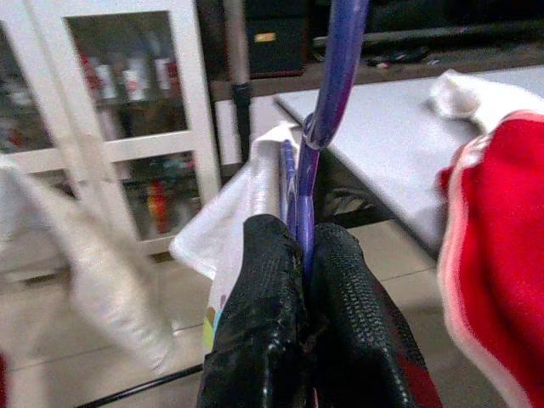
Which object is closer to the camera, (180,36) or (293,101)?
(293,101)

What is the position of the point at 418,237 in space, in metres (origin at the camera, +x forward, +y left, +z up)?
(0.232, -0.100, -0.026)

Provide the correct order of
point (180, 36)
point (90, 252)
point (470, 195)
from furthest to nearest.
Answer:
point (180, 36) > point (90, 252) > point (470, 195)

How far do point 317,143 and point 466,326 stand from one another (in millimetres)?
146

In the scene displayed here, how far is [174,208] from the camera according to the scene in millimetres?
1077

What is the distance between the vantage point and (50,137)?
88.8 centimetres

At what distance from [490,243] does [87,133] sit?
37.31 inches

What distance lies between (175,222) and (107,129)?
348mm

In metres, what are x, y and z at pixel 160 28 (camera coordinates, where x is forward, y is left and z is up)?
(0.820, 0.264, 0.408)

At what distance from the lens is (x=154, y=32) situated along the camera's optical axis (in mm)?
822

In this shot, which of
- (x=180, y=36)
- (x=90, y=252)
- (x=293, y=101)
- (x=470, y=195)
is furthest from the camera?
(x=180, y=36)

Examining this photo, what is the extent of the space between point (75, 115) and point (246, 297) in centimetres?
97.1

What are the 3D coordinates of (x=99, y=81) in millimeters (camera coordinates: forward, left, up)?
(851, 427, 292)

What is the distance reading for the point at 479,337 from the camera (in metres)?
0.16

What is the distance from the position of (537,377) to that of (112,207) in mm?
1051

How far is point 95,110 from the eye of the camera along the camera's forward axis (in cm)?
87.6

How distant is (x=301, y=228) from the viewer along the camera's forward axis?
85 millimetres

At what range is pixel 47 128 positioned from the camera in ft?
2.87

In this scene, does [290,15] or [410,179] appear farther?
[290,15]

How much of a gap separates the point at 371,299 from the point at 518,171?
0.741 ft

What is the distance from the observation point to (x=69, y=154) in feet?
2.99

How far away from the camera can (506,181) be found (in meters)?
0.22
